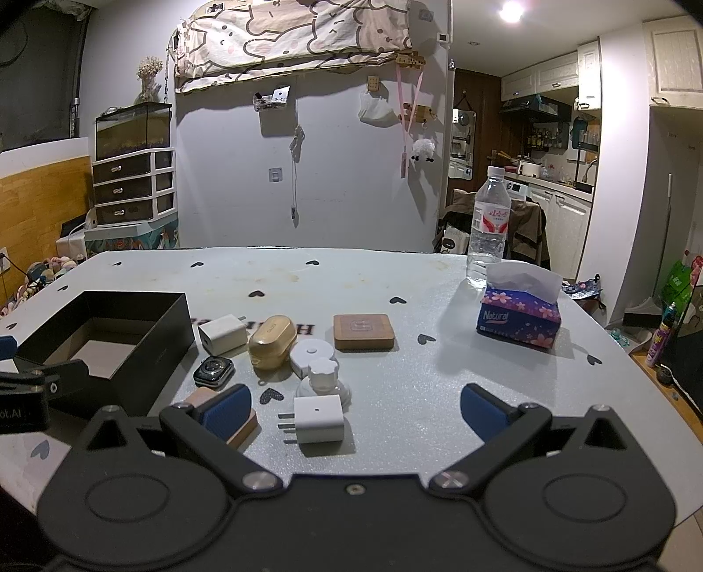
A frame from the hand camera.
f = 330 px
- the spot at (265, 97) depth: 103.7 cm
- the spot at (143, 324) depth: 38.2 cm
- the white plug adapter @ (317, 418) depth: 26.2 cm
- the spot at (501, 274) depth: 43.2 cm
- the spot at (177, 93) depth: 100.8 cm
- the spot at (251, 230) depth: 130.7 cm
